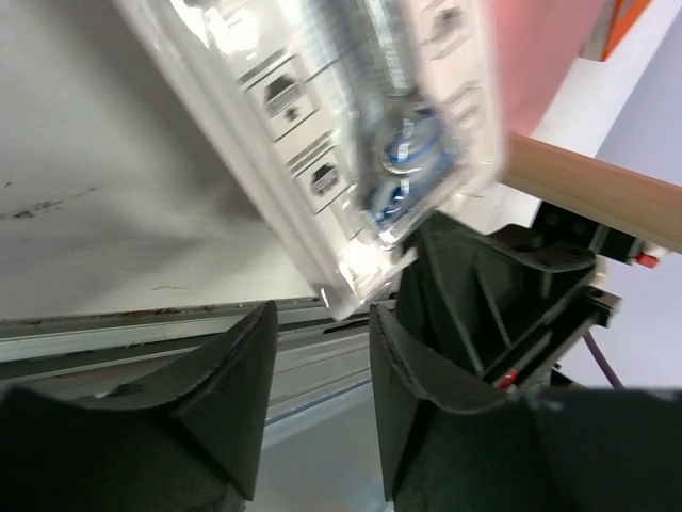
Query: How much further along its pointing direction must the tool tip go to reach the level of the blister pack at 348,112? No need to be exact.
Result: The blister pack at 348,112: 0.03 metres.
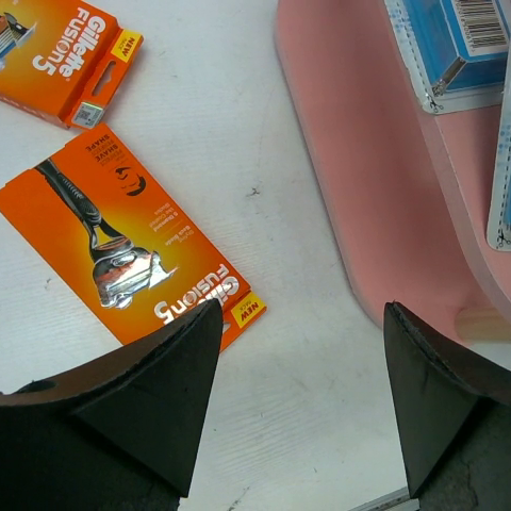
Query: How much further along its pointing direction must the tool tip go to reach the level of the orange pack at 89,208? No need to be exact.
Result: The orange pack at 89,208: 0.15 metres.
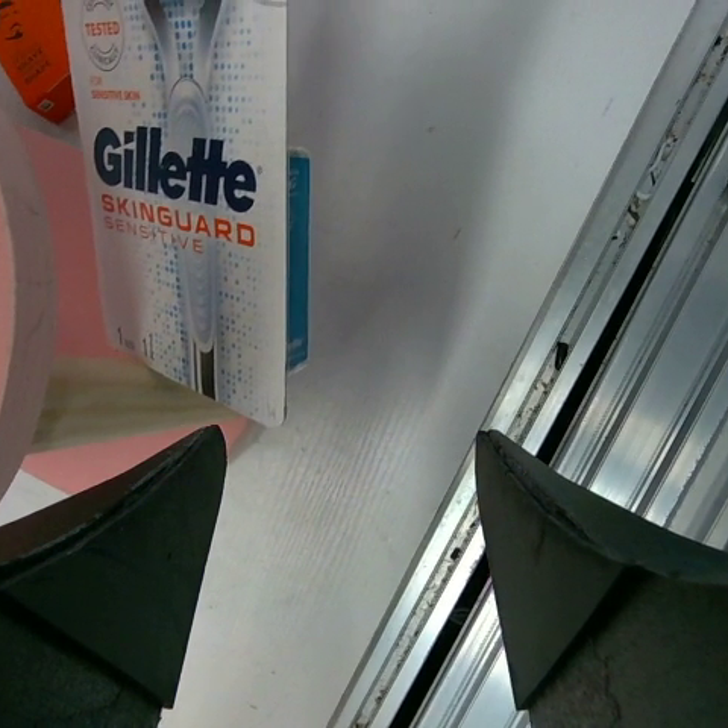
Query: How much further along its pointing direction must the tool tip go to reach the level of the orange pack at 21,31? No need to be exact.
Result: The orange pack at 21,31: 0.28 metres.
